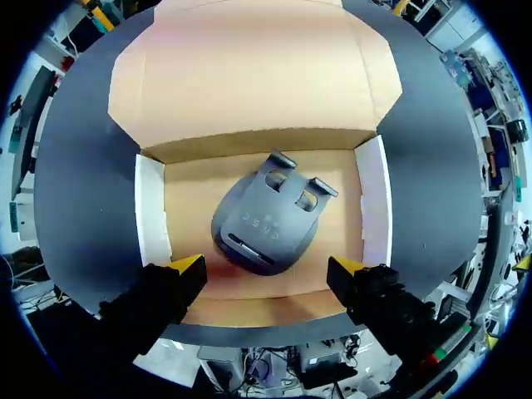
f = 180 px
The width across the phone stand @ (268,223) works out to three inches.
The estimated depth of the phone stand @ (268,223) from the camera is five inches.
